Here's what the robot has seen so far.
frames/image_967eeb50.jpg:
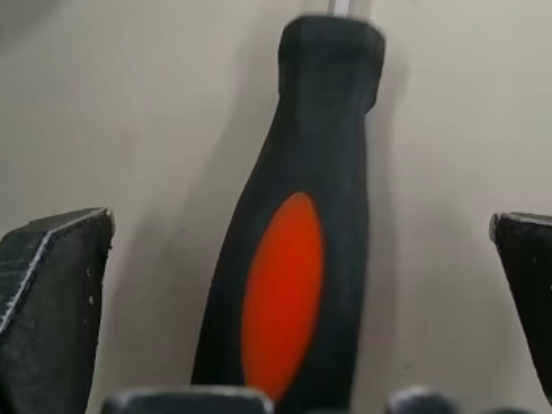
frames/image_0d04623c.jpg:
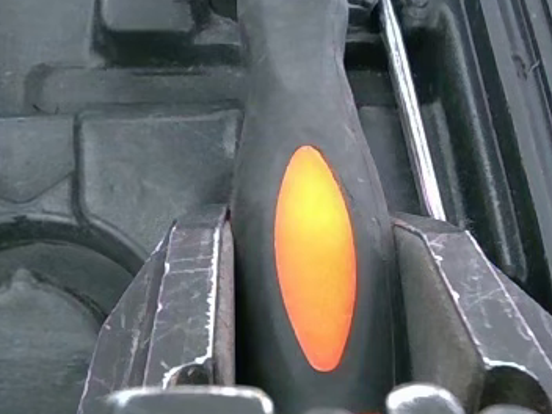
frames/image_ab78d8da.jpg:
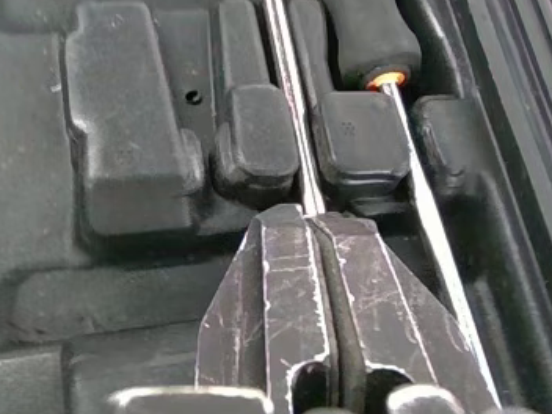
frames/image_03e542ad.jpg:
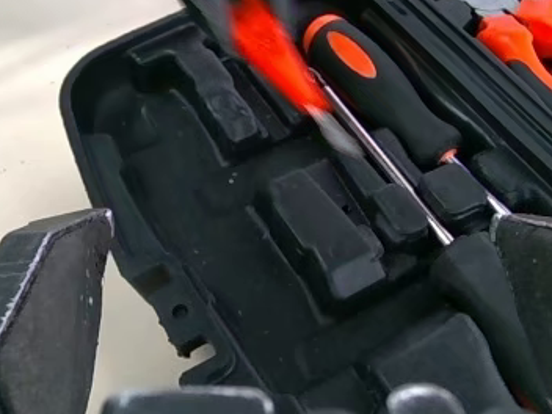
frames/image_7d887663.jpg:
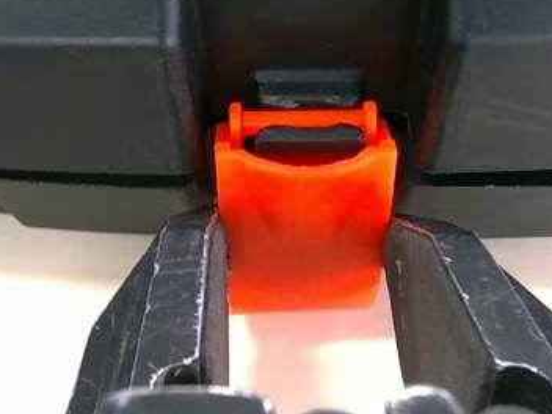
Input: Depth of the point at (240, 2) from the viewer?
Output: about 81 mm
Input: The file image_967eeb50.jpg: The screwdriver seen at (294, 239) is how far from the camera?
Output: about 100 mm
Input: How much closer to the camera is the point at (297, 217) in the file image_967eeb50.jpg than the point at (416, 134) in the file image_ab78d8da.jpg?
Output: 30 mm
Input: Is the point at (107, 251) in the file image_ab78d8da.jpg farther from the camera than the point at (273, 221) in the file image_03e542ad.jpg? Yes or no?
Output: no
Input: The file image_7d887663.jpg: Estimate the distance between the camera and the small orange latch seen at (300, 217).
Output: about 95 mm
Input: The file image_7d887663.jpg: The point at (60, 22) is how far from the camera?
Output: about 75 mm
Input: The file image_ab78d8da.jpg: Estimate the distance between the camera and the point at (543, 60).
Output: about 136 mm
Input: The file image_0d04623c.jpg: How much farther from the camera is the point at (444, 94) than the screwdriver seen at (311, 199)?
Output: about 58 mm
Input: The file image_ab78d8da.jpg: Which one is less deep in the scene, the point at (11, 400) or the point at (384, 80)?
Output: the point at (11, 400)
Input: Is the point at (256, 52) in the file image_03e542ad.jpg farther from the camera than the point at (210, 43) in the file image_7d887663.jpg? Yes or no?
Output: yes
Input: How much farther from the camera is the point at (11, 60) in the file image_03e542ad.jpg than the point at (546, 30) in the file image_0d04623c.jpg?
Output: 143 mm
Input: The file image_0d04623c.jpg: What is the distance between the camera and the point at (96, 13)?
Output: about 143 mm
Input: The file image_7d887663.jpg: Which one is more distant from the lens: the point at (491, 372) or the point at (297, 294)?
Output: the point at (297, 294)
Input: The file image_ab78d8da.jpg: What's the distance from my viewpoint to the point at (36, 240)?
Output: about 122 mm
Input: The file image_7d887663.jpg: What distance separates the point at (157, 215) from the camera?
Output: about 112 mm
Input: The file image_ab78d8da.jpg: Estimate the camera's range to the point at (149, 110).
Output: about 118 mm
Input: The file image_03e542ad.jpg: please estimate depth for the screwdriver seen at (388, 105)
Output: about 235 mm
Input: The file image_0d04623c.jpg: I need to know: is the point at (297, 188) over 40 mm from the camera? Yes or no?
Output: yes
